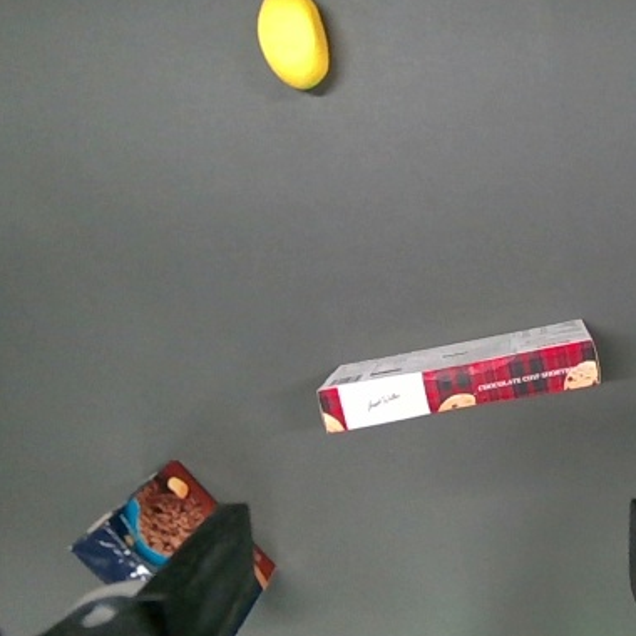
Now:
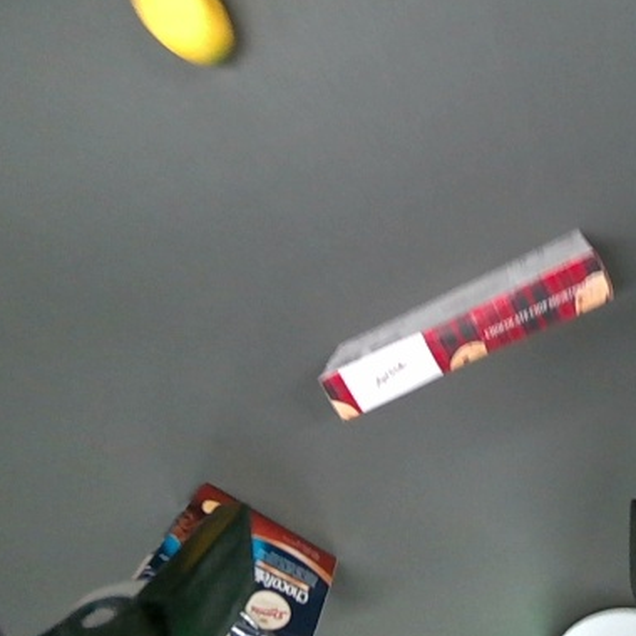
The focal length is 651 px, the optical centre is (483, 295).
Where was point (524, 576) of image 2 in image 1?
[448, 629]
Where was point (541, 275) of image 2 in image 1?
[541, 347]
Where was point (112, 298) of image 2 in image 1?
[149, 268]
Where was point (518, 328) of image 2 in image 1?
[508, 390]
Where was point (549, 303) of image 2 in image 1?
[541, 375]
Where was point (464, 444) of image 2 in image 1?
[427, 486]
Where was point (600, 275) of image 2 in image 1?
[592, 360]
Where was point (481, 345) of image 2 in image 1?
[471, 397]
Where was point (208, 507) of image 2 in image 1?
[174, 485]
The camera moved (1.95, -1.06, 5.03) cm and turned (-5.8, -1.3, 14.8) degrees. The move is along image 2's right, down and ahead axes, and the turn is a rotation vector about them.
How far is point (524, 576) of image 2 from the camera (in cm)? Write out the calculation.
Same point in image 1: (448, 629)
Lens distortion: small
Without the rotation = (448, 629) rotated by (5.8, 1.3, -14.8) degrees = (538, 547)
Parallax in y = 547 − 576 = -29 px
Pixels from centre = 547 − 295 = 252 px
Depth = (focal length × move down − pixels from centre × move ahead) ÷ parallax = (651 × (-1.06) − 252 × 5.03) ÷ (-29) = (-690.06 − 1267.56) ÷ (-29) = -1957.62 ÷ (-29) = 67.5 cm
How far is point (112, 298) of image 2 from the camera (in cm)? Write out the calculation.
Same point in image 1: (149, 268)
Lens distortion: small
Without the rotation = (149, 268) rotated by (5.8, 1.3, -14.8) degrees = (162, 287)
Parallax in x = 162 − 112 = 50 px
Pixels from centre = 162 − 483 = -321 px
Depth = (focal length × move right − pixels from centre × move ahead) ÷ parallax = (651 × 1.95 − (-321) × 5.03) ÷ 50 = (1269.45 − (-1614.63)) ÷ 50 = 2884.08 ÷ 50 = 57.7 cm
